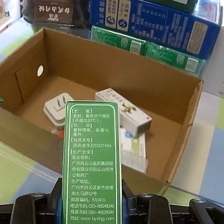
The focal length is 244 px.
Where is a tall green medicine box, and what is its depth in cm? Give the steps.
Position in the image: (91, 161)
Endpoints: (62, 176), (121, 177)
Apparent size = √((121 − 62)² + (177 − 176)²) = 59 px
Real size ≈ 2.6 cm
Distance = focal length × real size ÷ apparent size = 244 × 2.6 ÷ 59 = 10.8 cm
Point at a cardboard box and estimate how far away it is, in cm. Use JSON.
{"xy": [186, 135], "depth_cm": 29.7}
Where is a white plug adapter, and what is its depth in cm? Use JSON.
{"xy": [55, 111], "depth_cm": 44.7}
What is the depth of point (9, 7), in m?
1.34
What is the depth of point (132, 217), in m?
0.09
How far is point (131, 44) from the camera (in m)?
0.50
